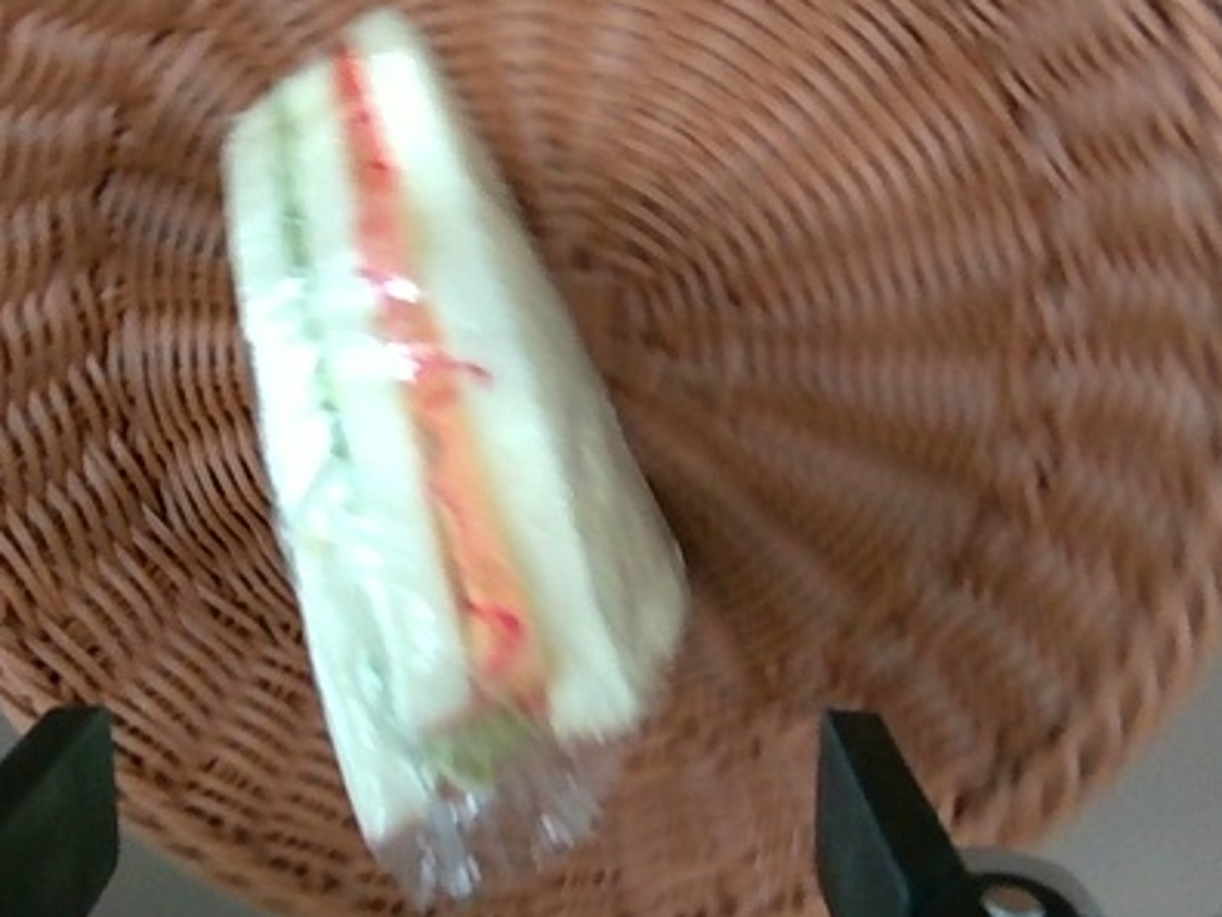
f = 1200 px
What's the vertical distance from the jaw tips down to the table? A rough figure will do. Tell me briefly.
I'd estimate 14 cm.

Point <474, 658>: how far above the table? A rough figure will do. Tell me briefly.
Its height is 12 cm.

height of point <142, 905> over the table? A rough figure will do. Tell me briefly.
Its height is 0 cm.

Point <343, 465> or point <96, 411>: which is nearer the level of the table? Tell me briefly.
It's point <96, 411>.

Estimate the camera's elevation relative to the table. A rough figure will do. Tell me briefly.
It's 28 cm up.

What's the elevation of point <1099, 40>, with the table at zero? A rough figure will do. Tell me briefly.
It's 4 cm up.

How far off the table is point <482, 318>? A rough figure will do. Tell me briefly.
It's 9 cm up.

